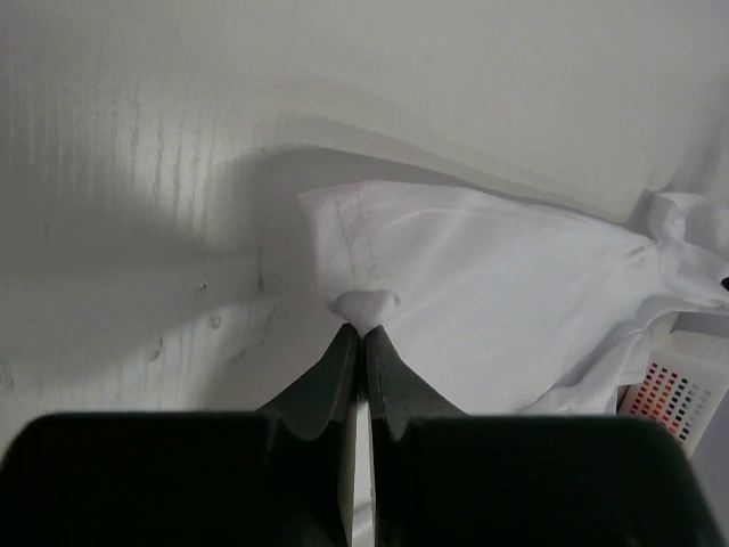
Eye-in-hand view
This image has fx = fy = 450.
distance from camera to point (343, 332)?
around 13.1 centimeters

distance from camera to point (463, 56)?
around 16.8 centimeters

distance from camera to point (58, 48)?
around 9.1 centimeters

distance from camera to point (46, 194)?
around 9.9 centimeters

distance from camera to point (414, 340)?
around 21.7 centimeters

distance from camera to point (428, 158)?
around 17.6 centimeters

